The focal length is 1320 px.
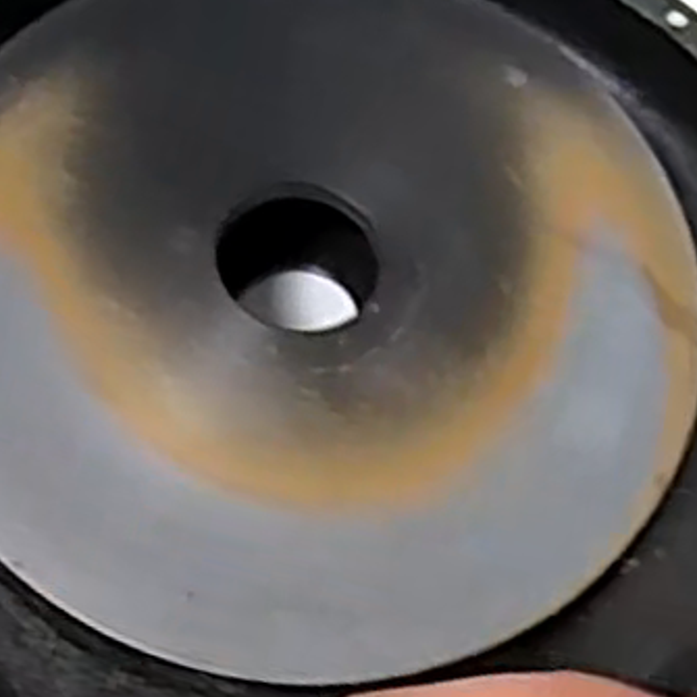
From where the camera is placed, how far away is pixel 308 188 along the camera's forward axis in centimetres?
30.7

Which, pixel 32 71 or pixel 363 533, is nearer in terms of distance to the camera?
pixel 363 533

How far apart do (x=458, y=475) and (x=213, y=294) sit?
0.067m

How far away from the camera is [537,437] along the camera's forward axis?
29.3cm

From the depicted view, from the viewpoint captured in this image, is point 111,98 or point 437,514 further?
point 111,98

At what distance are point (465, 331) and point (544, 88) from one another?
7.2 centimetres

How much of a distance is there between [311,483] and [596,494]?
0.199ft

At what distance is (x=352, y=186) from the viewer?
309mm

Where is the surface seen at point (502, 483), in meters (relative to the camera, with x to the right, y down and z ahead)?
(0.032, 0.028, 0.286)

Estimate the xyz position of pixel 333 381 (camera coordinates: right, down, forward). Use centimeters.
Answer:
(-0.3, 0.7, 29.0)

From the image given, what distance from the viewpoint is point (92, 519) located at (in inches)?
10.81

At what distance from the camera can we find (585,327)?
0.307 meters

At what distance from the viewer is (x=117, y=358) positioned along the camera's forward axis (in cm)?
28.8

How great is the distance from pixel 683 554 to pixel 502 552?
0.053m

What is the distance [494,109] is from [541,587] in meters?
0.117

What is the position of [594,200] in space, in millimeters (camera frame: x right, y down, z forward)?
(58, -35, 321)

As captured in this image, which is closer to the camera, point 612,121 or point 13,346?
point 13,346

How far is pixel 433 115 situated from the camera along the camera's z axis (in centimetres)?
32.1

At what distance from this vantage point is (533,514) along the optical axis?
0.285 m

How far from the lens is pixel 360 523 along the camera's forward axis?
0.280m

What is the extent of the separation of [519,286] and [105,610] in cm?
11.7
